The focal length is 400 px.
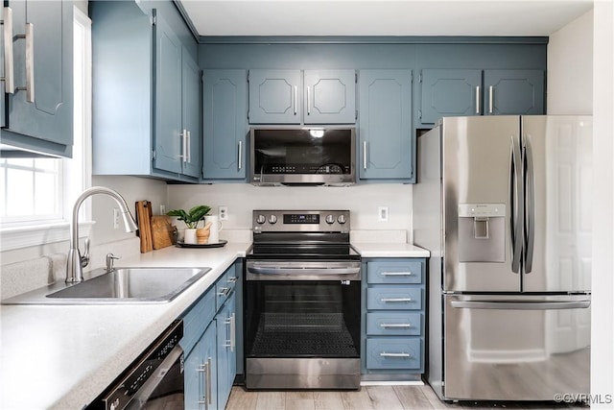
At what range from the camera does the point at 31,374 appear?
0.72 m

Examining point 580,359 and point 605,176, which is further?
point 580,359

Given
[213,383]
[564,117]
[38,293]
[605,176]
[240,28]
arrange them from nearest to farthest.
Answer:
[605,176] → [38,293] → [213,383] → [564,117] → [240,28]

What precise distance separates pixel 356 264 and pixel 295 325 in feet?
1.72

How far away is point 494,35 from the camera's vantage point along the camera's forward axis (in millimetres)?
2793

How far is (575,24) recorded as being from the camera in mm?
2566

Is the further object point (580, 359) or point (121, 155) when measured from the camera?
point (580, 359)

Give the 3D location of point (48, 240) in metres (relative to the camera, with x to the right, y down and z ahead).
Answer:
(-1.02, 0.14, 1.57)

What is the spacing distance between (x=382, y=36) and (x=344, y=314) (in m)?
1.92

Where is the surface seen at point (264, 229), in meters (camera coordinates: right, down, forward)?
(-0.32, 0.19, 3.02)

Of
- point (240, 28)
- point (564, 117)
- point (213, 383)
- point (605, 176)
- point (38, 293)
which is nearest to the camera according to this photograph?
point (605, 176)

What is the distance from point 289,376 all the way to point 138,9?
7.06 feet

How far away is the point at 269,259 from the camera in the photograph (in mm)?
2436

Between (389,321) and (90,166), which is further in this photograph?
(389,321)

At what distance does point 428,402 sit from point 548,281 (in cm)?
98

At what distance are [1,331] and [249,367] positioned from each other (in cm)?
168

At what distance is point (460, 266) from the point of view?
227 cm

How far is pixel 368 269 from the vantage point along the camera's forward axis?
253 cm

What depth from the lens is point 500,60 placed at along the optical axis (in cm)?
284

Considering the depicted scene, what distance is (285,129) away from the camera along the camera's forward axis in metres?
2.73

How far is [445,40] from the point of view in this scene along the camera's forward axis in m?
2.81

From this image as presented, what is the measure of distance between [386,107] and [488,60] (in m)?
0.80

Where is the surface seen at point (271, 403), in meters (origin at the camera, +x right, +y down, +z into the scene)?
(-0.20, 1.15, 2.31)
